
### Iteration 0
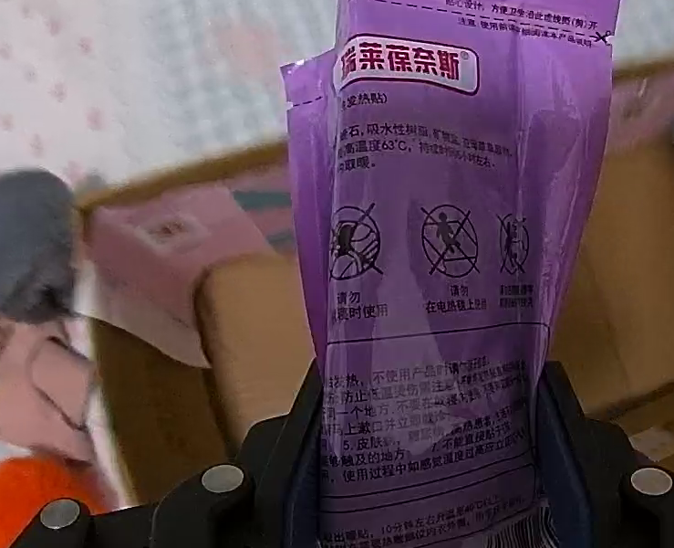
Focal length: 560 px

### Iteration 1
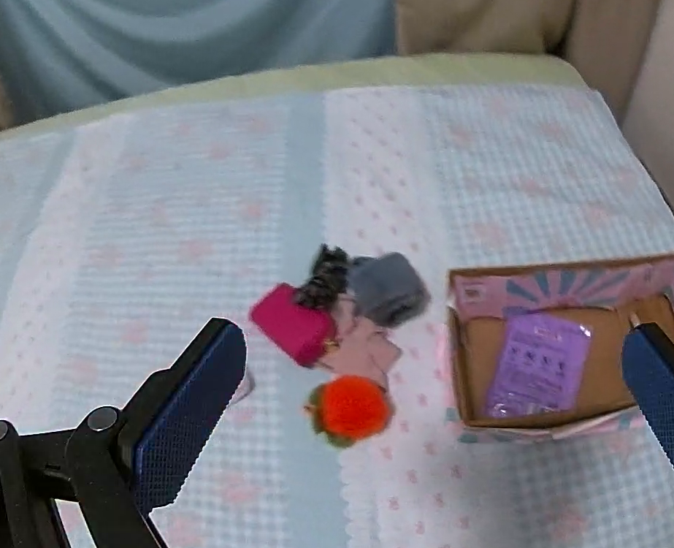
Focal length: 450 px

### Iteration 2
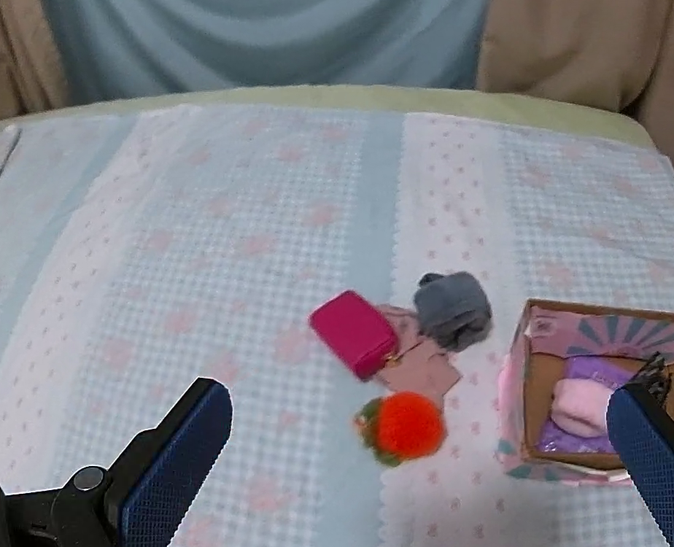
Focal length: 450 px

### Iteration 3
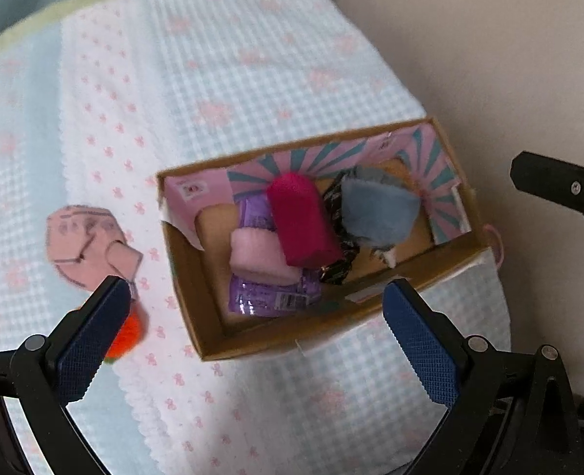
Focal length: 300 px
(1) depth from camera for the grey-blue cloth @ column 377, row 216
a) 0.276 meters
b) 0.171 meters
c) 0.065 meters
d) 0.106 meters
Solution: a
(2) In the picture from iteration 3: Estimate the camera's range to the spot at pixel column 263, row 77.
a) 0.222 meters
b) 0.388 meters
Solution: b
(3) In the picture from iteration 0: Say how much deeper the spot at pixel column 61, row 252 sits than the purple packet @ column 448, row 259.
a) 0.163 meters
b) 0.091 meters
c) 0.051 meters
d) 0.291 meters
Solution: a
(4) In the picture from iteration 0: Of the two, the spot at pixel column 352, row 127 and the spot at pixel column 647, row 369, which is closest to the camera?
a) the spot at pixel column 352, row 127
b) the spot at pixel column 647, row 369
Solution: a
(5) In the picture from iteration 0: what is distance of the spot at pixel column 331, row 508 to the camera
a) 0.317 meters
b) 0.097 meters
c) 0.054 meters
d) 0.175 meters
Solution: b
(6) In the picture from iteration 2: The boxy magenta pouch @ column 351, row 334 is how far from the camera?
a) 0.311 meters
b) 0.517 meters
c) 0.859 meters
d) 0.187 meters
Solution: b
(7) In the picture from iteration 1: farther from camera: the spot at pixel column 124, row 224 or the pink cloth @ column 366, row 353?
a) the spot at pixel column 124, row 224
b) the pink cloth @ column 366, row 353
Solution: a
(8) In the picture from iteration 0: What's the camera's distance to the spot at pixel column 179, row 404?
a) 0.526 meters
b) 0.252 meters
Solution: b
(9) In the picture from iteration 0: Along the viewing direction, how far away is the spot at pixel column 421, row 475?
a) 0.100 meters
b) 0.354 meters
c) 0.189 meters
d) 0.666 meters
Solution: a
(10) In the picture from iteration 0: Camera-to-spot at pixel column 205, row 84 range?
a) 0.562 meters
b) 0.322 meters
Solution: b
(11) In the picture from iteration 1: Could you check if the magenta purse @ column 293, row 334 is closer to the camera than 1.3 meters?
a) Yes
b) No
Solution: a
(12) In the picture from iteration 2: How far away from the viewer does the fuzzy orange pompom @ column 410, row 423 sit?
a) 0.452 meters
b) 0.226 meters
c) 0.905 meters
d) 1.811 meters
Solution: a
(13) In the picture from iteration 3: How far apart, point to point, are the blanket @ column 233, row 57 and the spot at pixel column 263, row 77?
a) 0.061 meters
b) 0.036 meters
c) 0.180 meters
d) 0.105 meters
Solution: a
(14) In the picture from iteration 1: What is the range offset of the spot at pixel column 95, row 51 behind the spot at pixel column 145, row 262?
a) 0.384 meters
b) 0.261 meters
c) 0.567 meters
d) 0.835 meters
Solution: a
